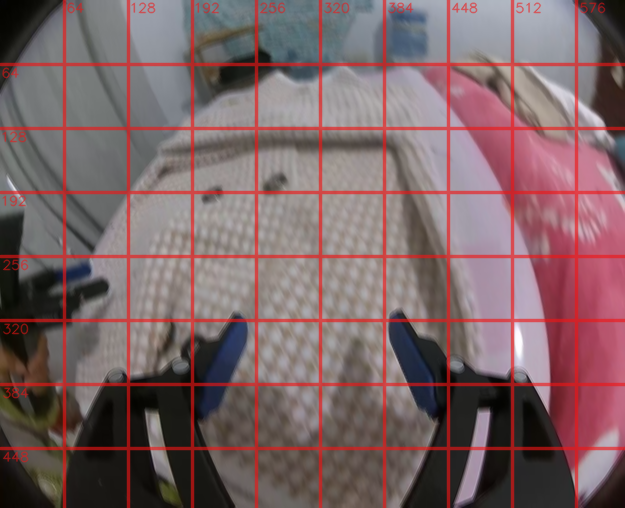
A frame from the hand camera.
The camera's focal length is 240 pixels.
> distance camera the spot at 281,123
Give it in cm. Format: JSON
{"value_cm": 27.3}
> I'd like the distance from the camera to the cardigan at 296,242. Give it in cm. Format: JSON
{"value_cm": 19.8}
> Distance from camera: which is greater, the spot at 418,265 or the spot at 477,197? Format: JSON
{"value": "spot at 477,197"}
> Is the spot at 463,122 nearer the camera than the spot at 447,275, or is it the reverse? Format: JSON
{"value": "spot at 447,275"}
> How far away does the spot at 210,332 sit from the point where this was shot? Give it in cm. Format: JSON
{"value_cm": 15.0}
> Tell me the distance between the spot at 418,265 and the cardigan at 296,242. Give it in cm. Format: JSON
{"value_cm": 9.9}
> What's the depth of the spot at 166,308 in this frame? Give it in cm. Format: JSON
{"value_cm": 15.4}
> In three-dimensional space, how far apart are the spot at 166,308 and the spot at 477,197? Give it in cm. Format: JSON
{"value_cm": 29.4}
